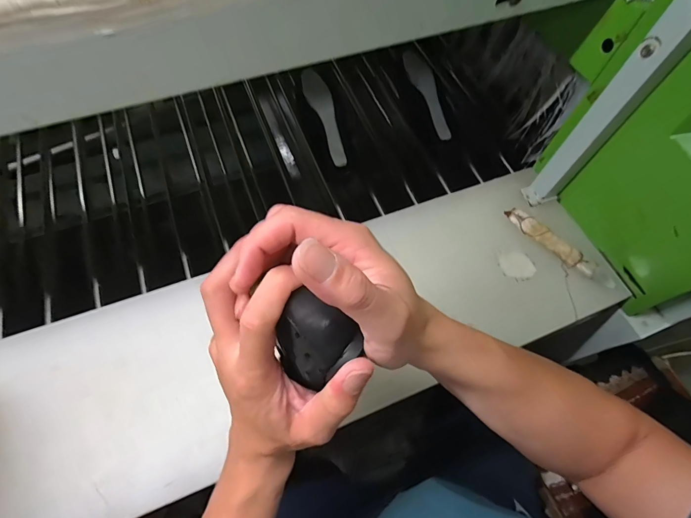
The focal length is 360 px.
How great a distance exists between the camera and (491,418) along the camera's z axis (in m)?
0.30

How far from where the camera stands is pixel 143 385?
1.394ft

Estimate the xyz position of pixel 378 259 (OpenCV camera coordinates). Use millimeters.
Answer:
(20, 0, 223)

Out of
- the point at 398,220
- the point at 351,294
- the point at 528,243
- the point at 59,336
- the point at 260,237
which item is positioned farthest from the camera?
the point at 398,220

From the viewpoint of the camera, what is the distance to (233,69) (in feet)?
1.15

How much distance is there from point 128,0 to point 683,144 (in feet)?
1.72

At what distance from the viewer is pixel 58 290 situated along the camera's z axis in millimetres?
534

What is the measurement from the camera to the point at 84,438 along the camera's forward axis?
39.3 cm

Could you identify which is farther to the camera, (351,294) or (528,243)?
(528,243)

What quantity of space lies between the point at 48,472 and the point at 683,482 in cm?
56.9

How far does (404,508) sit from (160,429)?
284 millimetres

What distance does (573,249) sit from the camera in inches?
19.87

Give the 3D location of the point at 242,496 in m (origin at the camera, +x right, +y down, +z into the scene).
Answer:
(-0.077, 0.177, 0.270)

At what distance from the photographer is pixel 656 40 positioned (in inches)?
13.64

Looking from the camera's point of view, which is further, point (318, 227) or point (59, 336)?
point (59, 336)

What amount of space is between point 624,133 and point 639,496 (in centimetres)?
44.2

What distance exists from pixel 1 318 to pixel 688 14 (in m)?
0.86

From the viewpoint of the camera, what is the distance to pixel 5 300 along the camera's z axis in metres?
0.53

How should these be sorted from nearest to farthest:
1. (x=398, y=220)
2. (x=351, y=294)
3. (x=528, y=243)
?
(x=351, y=294) → (x=528, y=243) → (x=398, y=220)

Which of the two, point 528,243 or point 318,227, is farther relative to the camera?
point 528,243

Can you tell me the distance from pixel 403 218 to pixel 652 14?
356 millimetres

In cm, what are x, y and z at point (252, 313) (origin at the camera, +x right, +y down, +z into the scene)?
(-5.3, 3.1, 20.8)

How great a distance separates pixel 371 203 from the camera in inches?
24.29
